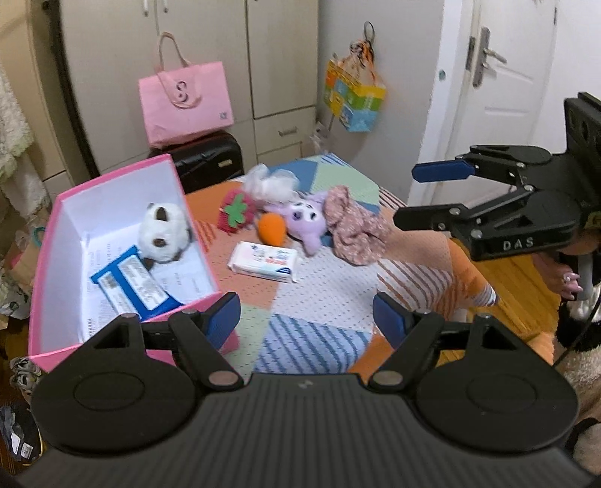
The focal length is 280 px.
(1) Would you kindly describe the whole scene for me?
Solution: A room with pale cabinets and a white door has a surface covered by a patchwork cloth, with plush toys and a white pack lying on it. An open box with a pink rim stands on the left, holding a black and white toy and a blue and white pack. Black gripper jaws are in the foreground, and another black gripper reaches in from the right, near a person's hand.
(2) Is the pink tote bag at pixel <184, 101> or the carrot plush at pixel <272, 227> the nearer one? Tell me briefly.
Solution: The carrot plush is nearer.
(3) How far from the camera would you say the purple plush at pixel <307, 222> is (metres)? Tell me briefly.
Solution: I'd estimate 0.388 m.
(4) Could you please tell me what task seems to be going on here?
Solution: Soft toys and small packs seem to be getting sorted between the cloth-covered surface and an open box.
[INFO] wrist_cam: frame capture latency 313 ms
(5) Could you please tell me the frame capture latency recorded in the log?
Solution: 313 ms
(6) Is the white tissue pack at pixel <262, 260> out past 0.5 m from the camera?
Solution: no
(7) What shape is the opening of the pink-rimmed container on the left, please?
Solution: Its opening is rectangular.
